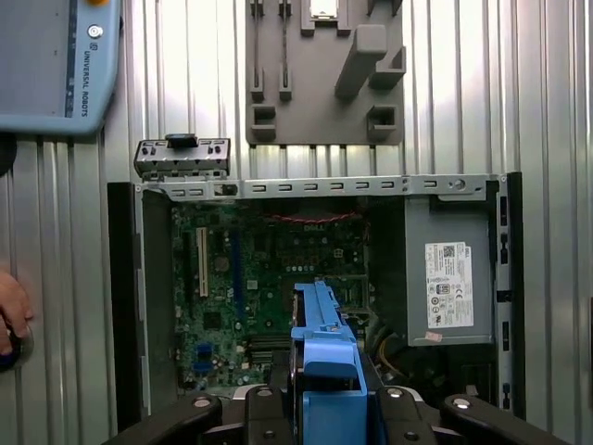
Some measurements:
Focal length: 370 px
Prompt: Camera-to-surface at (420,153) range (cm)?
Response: approximately 49.1 cm

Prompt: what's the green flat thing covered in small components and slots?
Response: It's a computer motherboard.

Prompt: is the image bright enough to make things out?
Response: Yes, lighting is adequate.

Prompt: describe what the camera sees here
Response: A robot gripper with a blue part at its centre is over an open Dell desktop computer case on a ridged metal table, with a grey fixture above the case, part of a Universal Robots tablet at top left and a person's hand at the left edge.

